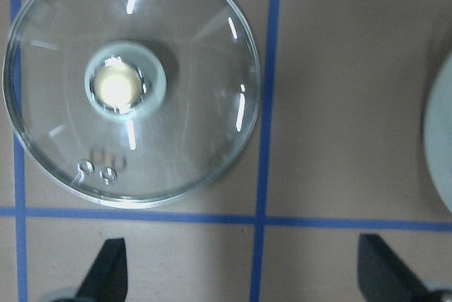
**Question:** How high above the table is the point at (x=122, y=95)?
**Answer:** About 4.4cm

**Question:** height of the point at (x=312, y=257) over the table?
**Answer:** About 0.0cm

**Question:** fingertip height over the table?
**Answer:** About 20.1cm

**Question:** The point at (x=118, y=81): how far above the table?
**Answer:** About 4.6cm

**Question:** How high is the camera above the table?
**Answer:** About 35.2cm

